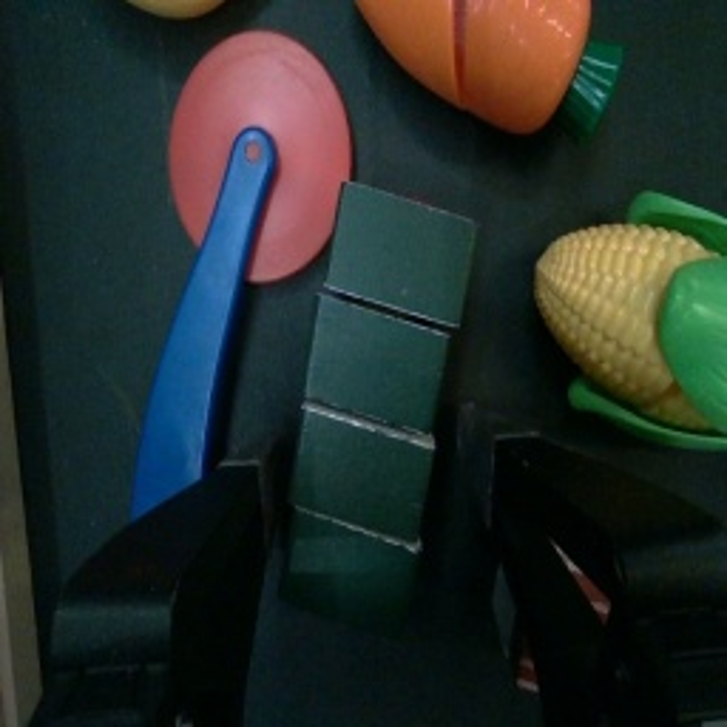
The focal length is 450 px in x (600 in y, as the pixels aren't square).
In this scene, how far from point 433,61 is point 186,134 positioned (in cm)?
7.6

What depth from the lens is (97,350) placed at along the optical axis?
0.500ft

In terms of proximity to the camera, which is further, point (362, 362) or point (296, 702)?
point (296, 702)

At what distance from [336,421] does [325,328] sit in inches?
0.73

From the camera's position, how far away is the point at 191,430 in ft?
0.449

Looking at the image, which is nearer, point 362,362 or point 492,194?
point 362,362

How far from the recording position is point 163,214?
0.147 metres

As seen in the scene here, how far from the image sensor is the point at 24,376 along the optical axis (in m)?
0.154

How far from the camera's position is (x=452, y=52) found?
0.386ft

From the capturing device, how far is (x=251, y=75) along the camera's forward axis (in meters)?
0.135

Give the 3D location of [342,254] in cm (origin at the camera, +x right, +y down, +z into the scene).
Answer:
(-0.6, -2.1, 11.3)

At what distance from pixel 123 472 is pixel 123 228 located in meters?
0.063

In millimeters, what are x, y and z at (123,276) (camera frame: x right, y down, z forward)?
(-81, -23, 150)

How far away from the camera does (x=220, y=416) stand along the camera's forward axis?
0.498 feet

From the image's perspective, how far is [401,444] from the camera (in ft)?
0.380

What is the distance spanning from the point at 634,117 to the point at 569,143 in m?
0.021

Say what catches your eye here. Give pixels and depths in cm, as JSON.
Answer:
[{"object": "carrot", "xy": [481, 52], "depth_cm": 11.5}, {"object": "red disc", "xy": [305, 149], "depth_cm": 13.6}, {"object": "green sushi roll", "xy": [370, 370], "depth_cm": 11.6}, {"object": "corn cob", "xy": [634, 308], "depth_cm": 11.0}]
